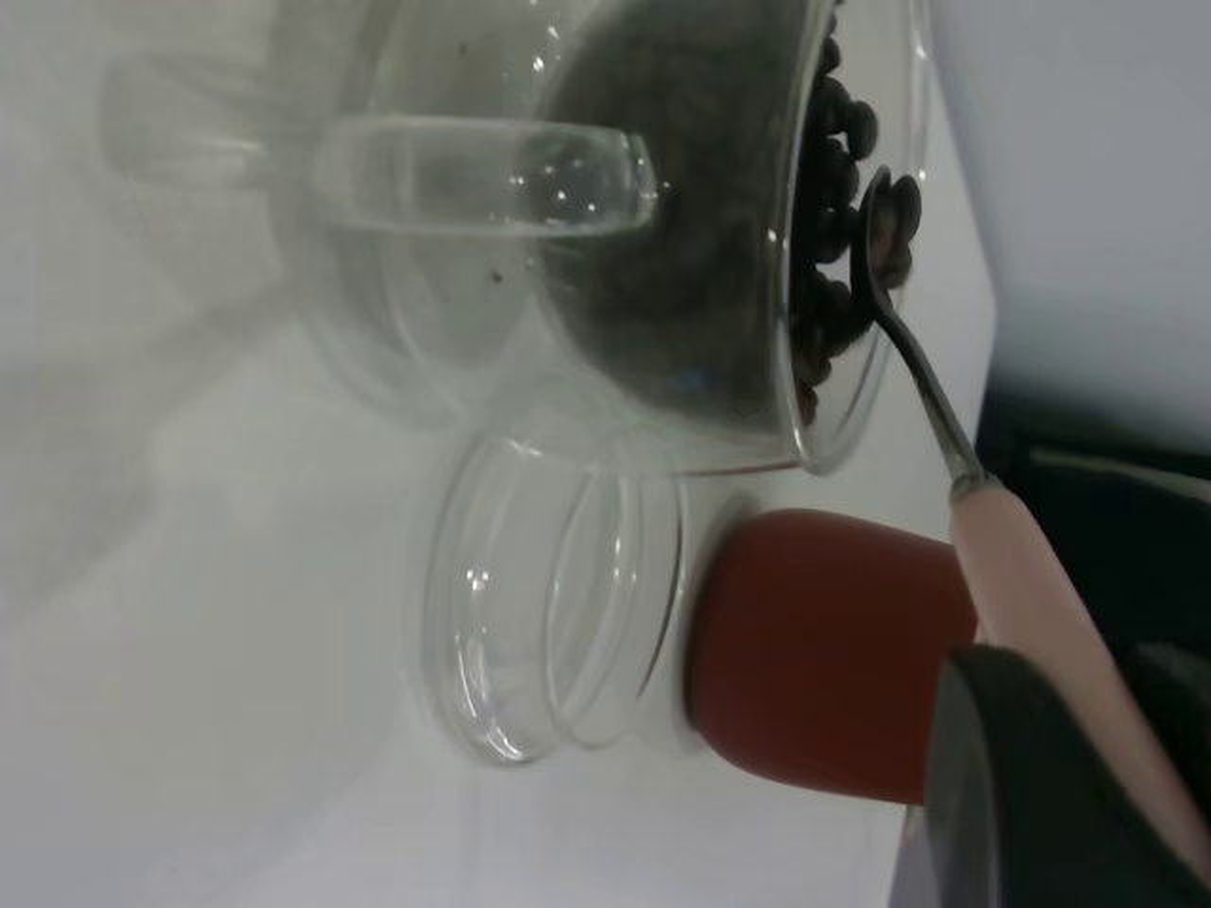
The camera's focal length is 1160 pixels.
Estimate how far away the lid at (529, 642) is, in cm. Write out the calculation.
Actual span ≈ 7.4 cm
Opposite edges: (502, 764), (571, 465)
Span in the image = √((571 − 502)² + (764 − 465)²) = 307 px
Distance from the camera = focal length × actual span ÷ span in the image = 1160 × 7.4 ÷ 307 = 28.0 cm
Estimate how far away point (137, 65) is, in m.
0.155
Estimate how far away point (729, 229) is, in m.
0.158
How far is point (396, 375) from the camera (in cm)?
21.8
